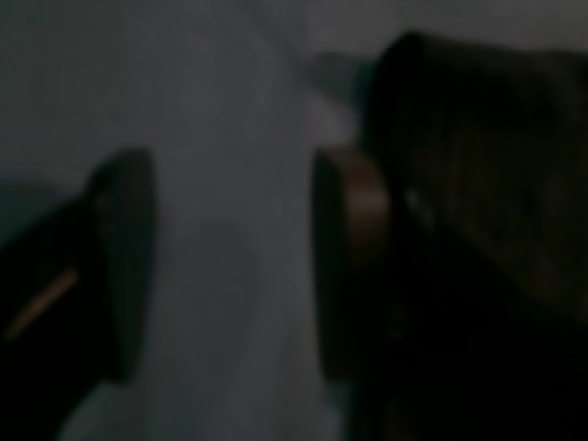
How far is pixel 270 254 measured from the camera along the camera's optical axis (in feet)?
0.462

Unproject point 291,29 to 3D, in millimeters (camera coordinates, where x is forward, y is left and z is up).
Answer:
(136, 1, 46)

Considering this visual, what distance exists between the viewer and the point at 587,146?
0.177 m

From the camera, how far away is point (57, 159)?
12.1cm

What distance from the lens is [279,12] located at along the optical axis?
0.442 feet

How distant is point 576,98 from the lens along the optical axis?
170 mm

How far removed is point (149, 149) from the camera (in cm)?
12.7

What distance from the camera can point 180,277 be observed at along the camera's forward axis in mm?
134

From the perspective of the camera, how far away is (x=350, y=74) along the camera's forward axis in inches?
5.63

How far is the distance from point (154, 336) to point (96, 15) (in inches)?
2.99

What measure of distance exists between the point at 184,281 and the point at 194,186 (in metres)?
0.023

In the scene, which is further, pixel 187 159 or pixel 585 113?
pixel 585 113

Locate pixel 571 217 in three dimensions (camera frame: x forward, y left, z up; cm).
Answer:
(18.0, -8.6, 0.1)

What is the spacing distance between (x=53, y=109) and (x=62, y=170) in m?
0.014

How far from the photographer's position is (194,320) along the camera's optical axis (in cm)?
13.7

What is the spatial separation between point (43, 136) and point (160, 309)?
1.92 inches

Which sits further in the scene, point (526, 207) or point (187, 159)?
point (526, 207)

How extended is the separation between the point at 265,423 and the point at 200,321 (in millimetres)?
36

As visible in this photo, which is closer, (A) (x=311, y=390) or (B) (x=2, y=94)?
(B) (x=2, y=94)

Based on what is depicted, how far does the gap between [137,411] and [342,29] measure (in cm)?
11.0

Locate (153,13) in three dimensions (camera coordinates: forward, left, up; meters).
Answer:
(0.125, 0.032, 0.047)
